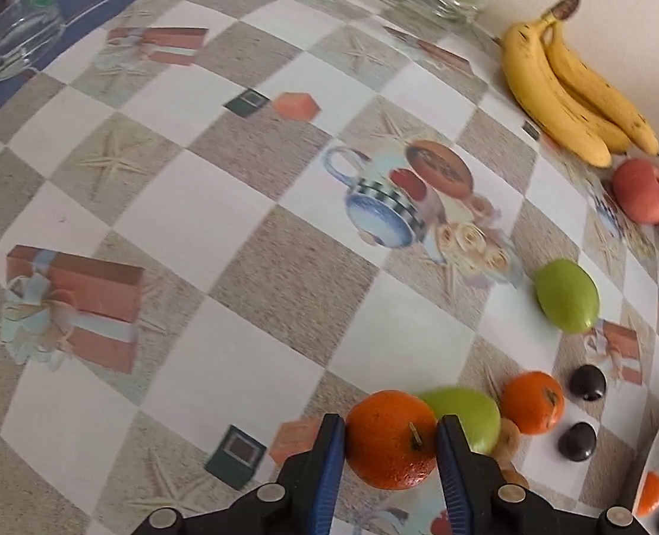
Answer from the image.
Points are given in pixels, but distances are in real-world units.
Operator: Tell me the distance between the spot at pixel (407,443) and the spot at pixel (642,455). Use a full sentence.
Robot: Going straight from the spot at pixel (407,443) to the spot at pixel (642,455) covers 23.8 cm.
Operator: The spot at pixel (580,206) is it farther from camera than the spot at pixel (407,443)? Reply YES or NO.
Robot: YES
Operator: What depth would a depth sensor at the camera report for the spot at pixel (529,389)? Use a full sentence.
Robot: The photo places the spot at pixel (529,389) at a depth of 16.1 cm.
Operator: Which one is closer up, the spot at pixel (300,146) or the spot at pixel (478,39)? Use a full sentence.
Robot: Checking the spot at pixel (300,146) against the spot at pixel (478,39), the one with less depth is the spot at pixel (300,146).
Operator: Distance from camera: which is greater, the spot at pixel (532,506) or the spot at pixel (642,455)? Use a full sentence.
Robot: From the camera's viewpoint, the farther of the spot at pixel (532,506) and the spot at pixel (642,455) is the spot at pixel (642,455).
